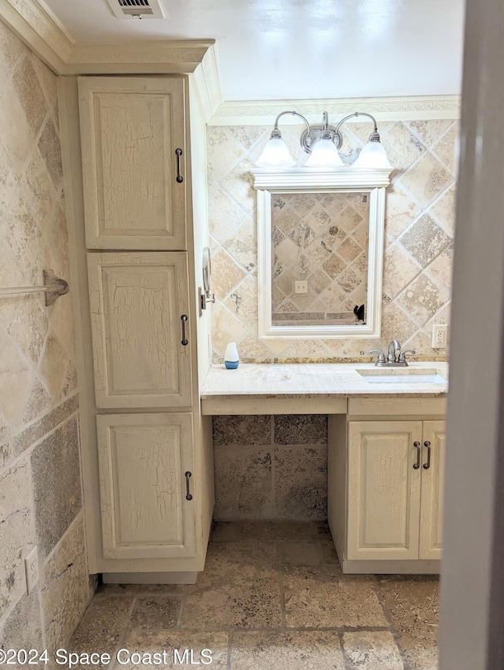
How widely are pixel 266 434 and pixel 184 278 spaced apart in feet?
3.65

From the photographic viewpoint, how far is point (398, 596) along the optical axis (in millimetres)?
1980

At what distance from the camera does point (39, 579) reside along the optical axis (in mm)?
1525

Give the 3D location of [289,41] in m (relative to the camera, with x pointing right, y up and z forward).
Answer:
(0.14, 1.09, 1.73)

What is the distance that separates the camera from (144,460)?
1.96m

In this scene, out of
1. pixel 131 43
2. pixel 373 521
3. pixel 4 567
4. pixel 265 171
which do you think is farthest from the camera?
pixel 265 171

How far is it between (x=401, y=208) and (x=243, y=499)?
5.96 feet

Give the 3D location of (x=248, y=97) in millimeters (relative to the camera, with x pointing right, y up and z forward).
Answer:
(-16, 1170, 2298)

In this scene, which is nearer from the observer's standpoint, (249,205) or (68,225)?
(68,225)

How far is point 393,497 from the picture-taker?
79.9 inches

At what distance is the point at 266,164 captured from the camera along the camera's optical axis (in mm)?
2326

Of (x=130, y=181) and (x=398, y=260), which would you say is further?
(x=398, y=260)

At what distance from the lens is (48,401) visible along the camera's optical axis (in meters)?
1.65

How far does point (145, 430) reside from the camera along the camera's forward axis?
1.95 m

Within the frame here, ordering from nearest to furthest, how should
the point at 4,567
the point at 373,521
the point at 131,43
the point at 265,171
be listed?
the point at 4,567, the point at 131,43, the point at 373,521, the point at 265,171

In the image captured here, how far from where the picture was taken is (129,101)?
179cm

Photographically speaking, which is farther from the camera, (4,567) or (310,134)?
(310,134)

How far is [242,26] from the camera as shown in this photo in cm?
163

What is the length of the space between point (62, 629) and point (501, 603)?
1.84 m

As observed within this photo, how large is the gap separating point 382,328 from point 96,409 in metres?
1.53

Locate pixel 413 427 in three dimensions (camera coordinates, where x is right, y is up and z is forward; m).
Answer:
(0.70, -0.40, 2.00)

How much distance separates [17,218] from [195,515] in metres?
1.35

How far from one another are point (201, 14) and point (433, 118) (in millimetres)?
1388
